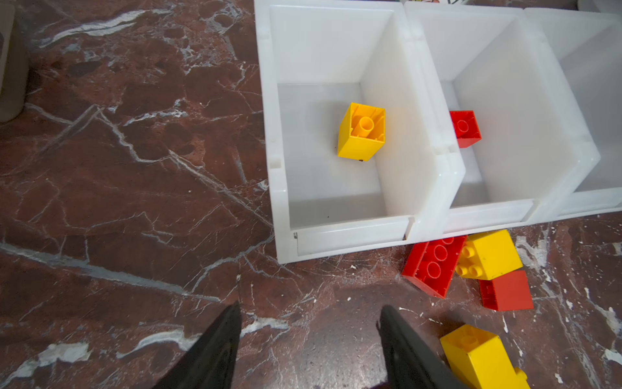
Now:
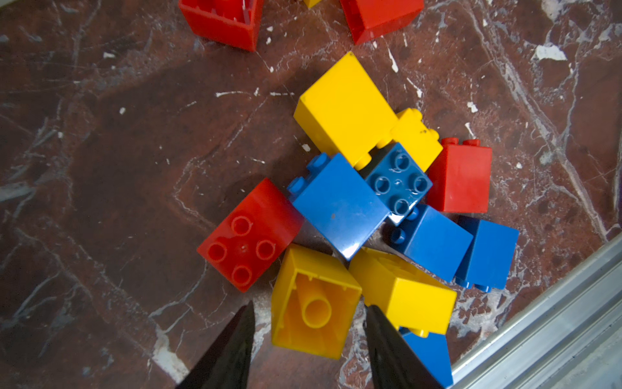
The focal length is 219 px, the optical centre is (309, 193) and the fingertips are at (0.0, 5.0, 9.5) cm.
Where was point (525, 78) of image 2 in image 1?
[598, 371]
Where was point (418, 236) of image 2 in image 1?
out of view
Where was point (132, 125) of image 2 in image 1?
[351, 309]
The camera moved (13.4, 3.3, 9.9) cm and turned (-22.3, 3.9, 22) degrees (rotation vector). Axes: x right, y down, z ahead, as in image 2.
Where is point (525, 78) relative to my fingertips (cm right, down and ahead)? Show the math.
Match in image 1: (598, 371)
Lens distortion: small, but non-square pixels can throw off triangulation
Depth by eye ≈ 15.4 cm
Right of the camera ≈ 15.3 cm
Down from the camera ≈ -7.6 cm
From the fingertips = (right, down, depth) - fingertips = (15.3, -7.6, 15.4) - (0.0, 5.0, 9.5) = (15.3, -12.6, 5.9) cm
Between the fingers? no
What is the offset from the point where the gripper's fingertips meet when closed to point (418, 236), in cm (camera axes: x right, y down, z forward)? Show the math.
Match in image 1: out of view, so can't triangulate
Depth by eye ≈ 13.0 cm
Right of the camera ≈ 6.5 cm
Down from the camera ≈ 2.4 cm
From the fingertips = (right, down, depth) - fingertips = (6.5, 2.4, 13.0) - (0.0, 5.0, 9.5) = (6.5, -2.6, 3.5) cm
Between the fingers? no
